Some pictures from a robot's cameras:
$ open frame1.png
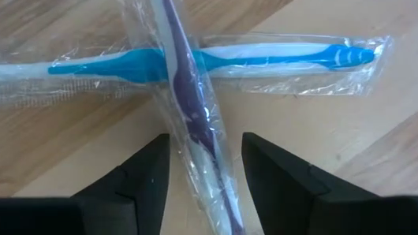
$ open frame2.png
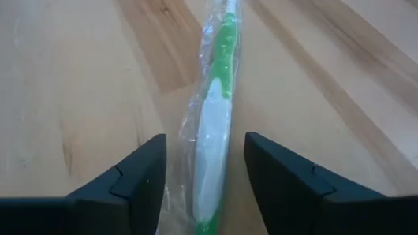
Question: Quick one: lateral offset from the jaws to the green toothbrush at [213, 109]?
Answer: I'd say 0.002 meters to the right.

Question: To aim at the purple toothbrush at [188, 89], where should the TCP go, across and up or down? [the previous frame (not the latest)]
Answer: Approximately 0.009 meters to the left and 0.026 meters up.

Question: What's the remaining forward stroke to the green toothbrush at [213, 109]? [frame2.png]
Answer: 0.007 meters more.

